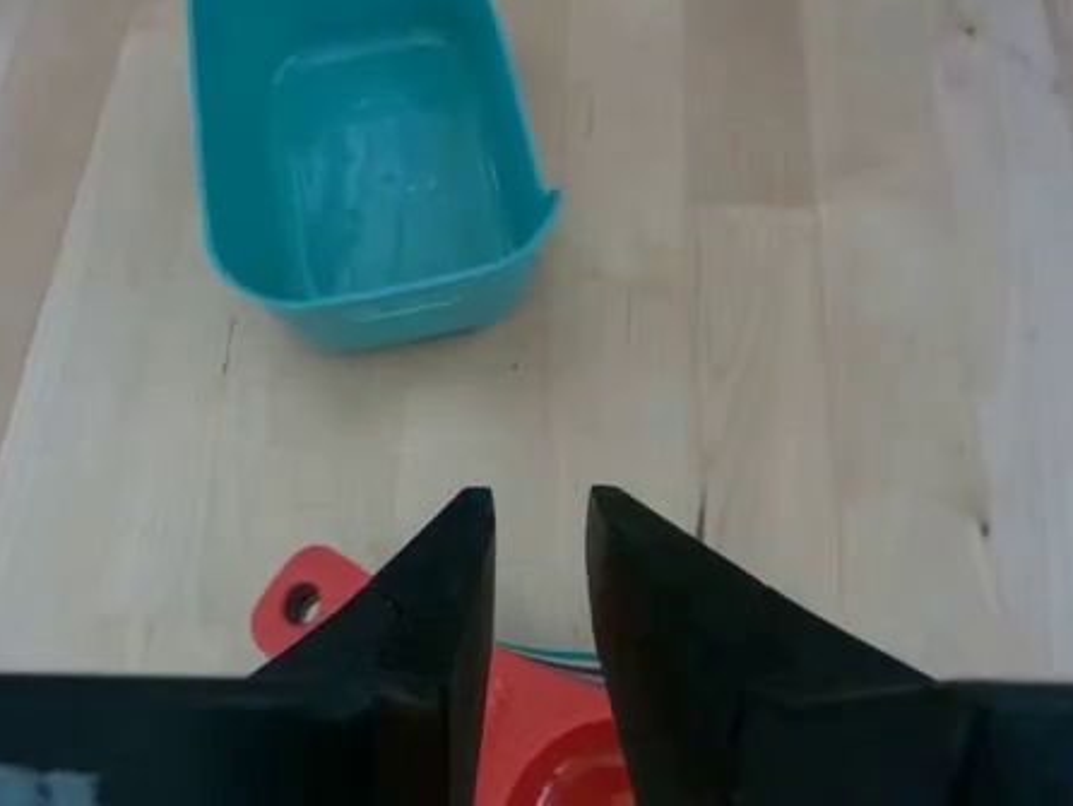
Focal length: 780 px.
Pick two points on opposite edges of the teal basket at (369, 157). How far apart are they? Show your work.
Physical size: about 10.8 cm
Edge pixels: (197, 154), (523, 121)
Apparent size = sqrt((523 - 197)^2 + (154 - 121)^2) = 328 px
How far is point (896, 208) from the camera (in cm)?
28.2
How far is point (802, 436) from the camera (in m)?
0.256
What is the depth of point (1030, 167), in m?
0.285
